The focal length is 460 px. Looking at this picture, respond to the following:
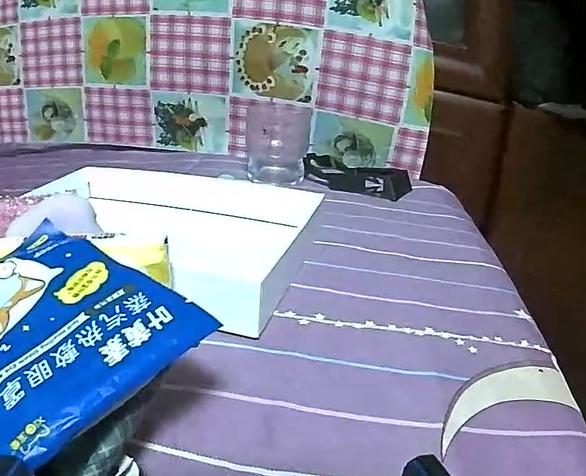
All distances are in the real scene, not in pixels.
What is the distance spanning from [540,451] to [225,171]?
0.525m

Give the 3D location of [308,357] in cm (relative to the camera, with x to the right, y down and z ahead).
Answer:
(1.0, 6.9, 26.1)

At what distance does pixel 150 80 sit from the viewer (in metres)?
0.666

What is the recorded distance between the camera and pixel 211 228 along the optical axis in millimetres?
423

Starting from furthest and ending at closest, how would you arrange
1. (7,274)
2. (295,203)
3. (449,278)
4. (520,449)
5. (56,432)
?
(295,203)
(449,278)
(520,449)
(7,274)
(56,432)

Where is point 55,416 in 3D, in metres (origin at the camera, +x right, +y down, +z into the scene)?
(-0.076, 0.055, 0.124)

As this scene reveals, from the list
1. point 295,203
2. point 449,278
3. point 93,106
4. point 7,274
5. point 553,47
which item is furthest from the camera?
point 93,106

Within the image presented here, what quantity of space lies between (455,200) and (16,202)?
0.541 meters

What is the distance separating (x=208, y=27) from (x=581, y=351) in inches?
33.98

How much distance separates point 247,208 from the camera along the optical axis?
1.502 feet

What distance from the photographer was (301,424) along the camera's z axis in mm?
211

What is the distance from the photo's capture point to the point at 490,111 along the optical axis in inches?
25.43

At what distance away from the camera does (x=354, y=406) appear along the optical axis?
22.7cm

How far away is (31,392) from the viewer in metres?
0.130

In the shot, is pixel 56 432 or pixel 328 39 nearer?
pixel 56 432

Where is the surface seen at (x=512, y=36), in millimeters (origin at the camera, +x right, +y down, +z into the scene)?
(339, -318, 592)

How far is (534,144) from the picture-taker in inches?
25.07

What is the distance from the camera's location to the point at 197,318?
168 millimetres

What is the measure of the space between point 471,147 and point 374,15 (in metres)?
0.247

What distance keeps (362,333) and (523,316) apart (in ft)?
0.493

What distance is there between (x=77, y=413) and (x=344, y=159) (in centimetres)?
61.7

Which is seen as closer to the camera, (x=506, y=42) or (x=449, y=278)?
(x=449, y=278)

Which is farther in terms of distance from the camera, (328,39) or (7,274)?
(328,39)
